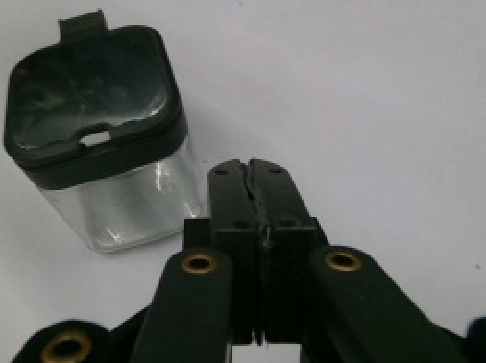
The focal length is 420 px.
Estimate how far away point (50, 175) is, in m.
0.165
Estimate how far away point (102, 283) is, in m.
0.217
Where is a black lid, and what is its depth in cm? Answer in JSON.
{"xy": [91, 106], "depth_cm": 17.0}
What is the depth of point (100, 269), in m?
0.222
